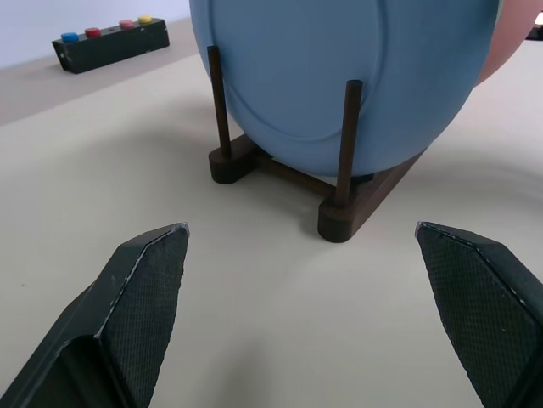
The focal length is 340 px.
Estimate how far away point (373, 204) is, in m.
0.232
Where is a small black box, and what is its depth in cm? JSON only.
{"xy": [115, 44], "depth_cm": 52.7}
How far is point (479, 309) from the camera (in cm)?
7.2
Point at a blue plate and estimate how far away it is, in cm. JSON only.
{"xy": [302, 76], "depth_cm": 19.3}
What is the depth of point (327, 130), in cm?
20.6
